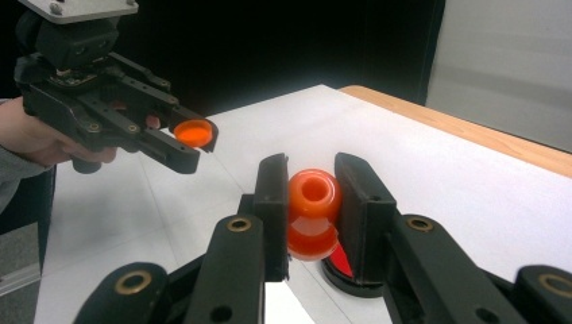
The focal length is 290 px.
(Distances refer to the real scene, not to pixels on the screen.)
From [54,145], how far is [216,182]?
0.166 metres

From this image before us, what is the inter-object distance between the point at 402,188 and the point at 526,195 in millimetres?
122

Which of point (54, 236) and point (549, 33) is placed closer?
point (54, 236)

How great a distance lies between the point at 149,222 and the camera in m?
0.308

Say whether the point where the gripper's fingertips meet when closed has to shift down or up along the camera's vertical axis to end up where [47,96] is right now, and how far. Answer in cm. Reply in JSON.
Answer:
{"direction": "up", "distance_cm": 4.8}

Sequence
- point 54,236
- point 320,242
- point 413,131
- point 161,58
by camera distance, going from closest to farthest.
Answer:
point 320,242, point 54,236, point 413,131, point 161,58

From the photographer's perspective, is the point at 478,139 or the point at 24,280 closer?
the point at 478,139

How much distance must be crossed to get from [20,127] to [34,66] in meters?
0.050

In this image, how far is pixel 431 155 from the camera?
373mm

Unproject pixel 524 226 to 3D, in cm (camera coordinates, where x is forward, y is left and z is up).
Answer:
(26.5, -21.7, -5.9)

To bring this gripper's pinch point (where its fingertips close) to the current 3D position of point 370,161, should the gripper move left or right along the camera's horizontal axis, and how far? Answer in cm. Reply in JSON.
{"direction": "right", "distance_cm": 9.9}

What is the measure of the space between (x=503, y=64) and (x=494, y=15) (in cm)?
22.2

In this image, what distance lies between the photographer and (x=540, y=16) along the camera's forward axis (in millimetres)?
1197

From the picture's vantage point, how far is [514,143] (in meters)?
0.418

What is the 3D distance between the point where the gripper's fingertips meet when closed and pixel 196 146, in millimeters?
121

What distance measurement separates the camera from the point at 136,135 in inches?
7.61

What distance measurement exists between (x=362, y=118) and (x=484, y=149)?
6.98 inches

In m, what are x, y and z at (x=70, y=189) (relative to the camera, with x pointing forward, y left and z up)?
(0.367, 0.271, -0.036)

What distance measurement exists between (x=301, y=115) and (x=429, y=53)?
1.299 metres

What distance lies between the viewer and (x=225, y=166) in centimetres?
38.7

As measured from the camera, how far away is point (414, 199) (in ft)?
1.007

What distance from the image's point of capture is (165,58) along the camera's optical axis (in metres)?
0.662

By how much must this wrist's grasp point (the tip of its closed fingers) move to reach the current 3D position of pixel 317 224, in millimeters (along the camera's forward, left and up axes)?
(-19, -1, -14)

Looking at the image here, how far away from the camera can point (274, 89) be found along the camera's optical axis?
0.859m

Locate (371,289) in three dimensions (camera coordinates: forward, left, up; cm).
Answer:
(21.2, -6.3, -9.3)

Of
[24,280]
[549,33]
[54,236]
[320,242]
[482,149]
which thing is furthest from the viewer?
[549,33]
